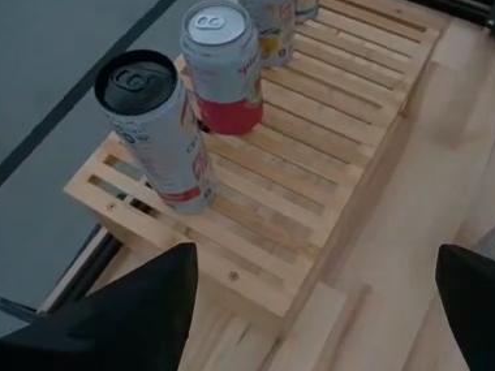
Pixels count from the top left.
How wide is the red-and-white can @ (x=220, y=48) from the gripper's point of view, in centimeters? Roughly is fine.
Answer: ~6cm
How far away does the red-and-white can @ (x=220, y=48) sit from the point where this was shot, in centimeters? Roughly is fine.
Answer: ~34cm
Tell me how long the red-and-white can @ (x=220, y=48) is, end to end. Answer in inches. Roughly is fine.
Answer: ~5in
